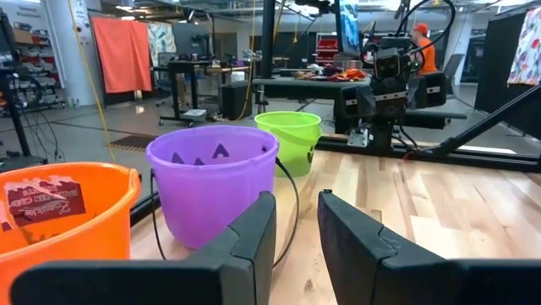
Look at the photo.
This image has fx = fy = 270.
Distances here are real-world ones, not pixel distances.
- Distance, the spot at pixel (x=55, y=101) to the spot at pixel (x=38, y=63)?
- approx. 0.74 metres
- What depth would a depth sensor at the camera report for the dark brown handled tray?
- not in view
- More than 0.56 metres between the camera and the purple bucket? Write 1 for yes and 0 for no.
- 0
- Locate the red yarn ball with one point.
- not in frame
